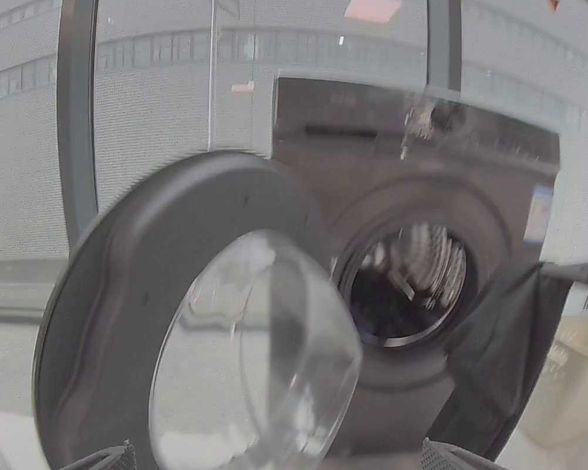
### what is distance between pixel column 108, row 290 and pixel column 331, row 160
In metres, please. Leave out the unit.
0.409

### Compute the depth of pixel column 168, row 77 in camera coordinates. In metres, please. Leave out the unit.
1.132

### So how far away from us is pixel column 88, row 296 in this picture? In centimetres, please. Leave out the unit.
16.9

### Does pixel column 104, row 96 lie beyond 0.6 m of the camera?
Yes

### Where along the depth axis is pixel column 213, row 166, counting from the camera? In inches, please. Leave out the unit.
9.7

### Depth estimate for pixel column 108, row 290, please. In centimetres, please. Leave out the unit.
17.5

